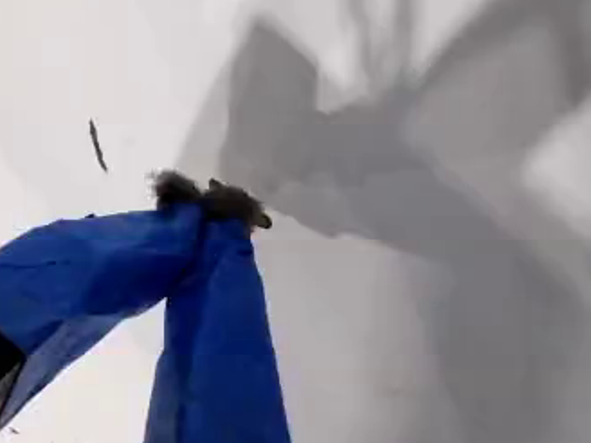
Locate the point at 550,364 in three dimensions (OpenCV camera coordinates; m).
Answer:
(0.038, 0.022, 0.138)

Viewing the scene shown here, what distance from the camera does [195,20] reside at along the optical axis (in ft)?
0.524

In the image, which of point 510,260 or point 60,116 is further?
point 60,116

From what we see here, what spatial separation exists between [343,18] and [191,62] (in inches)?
1.32

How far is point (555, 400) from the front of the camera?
0.456 ft

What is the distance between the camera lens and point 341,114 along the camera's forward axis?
147 millimetres

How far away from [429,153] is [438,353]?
3.4cm

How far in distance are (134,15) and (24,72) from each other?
0.039m

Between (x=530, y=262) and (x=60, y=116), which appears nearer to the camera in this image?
(x=530, y=262)

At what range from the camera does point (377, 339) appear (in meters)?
0.156

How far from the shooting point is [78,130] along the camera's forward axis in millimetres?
188

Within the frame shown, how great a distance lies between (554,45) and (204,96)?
6.3 centimetres

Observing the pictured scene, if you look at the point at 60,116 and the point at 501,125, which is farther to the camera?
the point at 60,116

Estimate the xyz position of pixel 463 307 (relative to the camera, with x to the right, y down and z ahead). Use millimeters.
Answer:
(26, 14, 144)

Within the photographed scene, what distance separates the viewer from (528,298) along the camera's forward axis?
0.449 ft

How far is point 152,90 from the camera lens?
0.171 meters

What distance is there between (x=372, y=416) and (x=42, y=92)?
99mm

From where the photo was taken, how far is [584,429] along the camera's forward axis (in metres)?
0.137

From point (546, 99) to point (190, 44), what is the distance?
0.065 metres

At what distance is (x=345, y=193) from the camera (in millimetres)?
151

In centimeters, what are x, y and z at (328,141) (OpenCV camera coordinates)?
(0.5, -1.3, 15.0)
